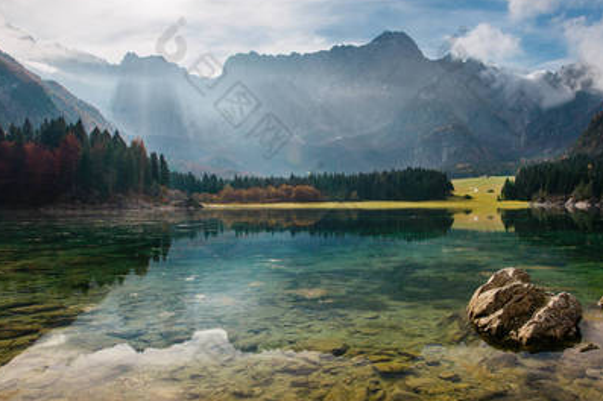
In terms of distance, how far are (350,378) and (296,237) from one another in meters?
47.8

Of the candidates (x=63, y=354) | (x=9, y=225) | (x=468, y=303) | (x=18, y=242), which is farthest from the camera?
(x=9, y=225)

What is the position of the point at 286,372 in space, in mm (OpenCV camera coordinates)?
(-407, 5289, 12797)

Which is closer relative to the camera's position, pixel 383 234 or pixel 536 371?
pixel 536 371

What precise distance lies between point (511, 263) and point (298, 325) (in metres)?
23.0

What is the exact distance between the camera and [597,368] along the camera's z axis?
38.4 feet

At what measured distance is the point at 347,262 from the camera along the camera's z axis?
3708cm

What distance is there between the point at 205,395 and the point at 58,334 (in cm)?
896

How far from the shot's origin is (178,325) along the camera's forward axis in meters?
18.4

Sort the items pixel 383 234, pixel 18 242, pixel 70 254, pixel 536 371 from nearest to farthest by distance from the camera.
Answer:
pixel 536 371 → pixel 70 254 → pixel 18 242 → pixel 383 234

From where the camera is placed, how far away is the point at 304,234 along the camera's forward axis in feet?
210

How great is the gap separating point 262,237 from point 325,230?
14.5 meters

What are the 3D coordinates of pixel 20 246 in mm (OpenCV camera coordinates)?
(-28439, 5053, 47870)

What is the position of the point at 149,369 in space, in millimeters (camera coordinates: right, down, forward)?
(-4592, 5290, 13573)

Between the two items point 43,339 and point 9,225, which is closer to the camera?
point 43,339

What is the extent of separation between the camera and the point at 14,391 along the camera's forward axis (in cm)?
1221

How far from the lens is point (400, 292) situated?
2429cm

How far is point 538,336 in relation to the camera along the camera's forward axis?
14.3 metres

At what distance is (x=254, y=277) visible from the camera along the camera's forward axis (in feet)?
99.1

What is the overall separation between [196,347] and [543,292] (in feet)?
48.2

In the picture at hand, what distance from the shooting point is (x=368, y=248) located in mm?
46371

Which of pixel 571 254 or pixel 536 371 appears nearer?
pixel 536 371

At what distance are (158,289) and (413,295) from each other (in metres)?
15.0
